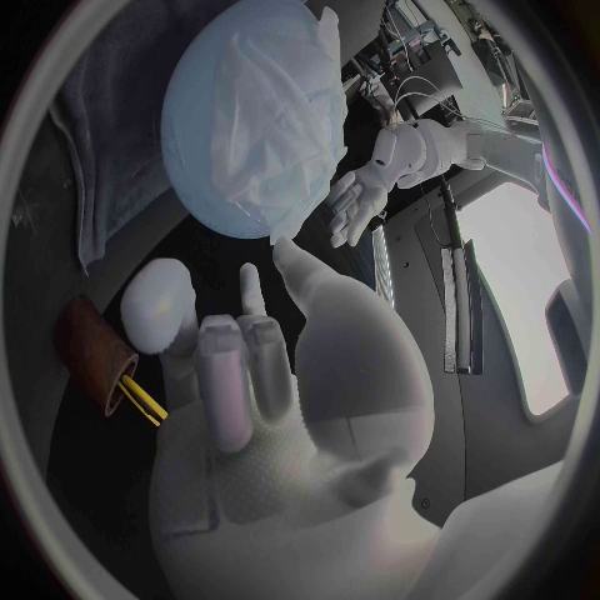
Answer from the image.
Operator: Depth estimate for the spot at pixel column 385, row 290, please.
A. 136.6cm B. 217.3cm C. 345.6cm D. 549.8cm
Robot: B
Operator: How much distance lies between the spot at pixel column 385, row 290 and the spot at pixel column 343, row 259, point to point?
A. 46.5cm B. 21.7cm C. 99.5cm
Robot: C
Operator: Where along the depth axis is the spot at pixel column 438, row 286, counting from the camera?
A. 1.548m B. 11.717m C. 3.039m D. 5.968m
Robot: A
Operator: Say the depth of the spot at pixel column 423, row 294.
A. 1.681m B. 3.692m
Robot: A
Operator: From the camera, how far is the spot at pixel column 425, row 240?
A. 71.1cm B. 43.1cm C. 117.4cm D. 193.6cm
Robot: D
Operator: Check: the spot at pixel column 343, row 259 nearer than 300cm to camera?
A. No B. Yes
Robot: B
